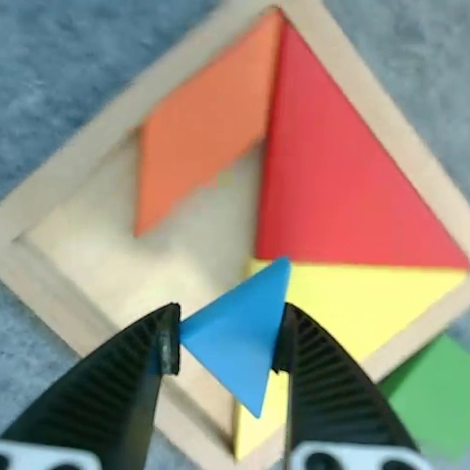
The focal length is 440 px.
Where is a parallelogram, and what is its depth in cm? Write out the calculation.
Location: (197, 128)
Edge pixels: (177, 87), (236, 157)
Size in the image = √((236 − 177)² + (157 − 87)²) = 92 px
Physical size ≈ 2.5 cm
Depth = focal length × physical size / size in the image = 440 × 2.5 / 92 = 12.0 cm
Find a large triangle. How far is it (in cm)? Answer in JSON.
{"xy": [329, 187], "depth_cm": 13.1}
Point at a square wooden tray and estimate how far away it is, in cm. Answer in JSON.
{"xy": [95, 250], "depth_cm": 13.8}
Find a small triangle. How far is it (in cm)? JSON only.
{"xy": [236, 347], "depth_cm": 11.2}
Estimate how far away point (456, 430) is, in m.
0.148
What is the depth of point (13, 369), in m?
0.146
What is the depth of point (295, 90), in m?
0.125
